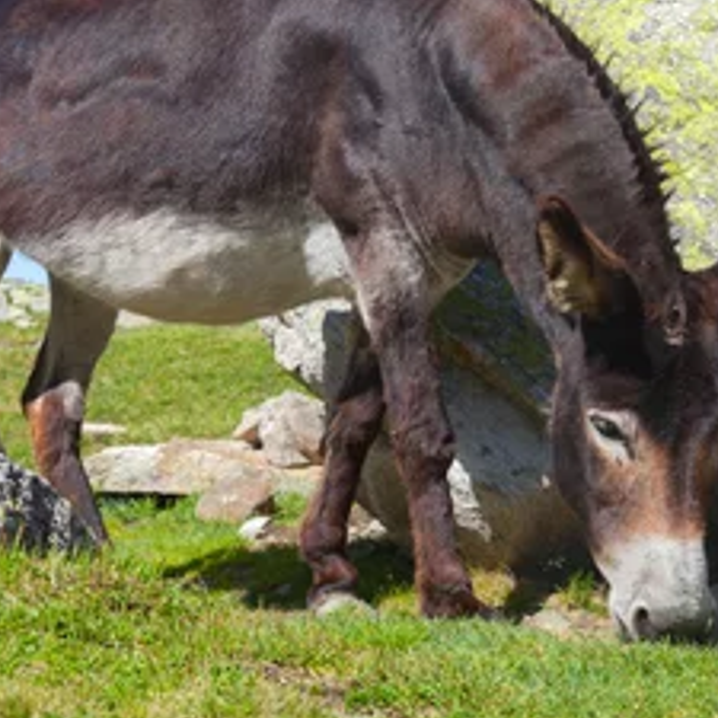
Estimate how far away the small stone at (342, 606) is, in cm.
1059.8
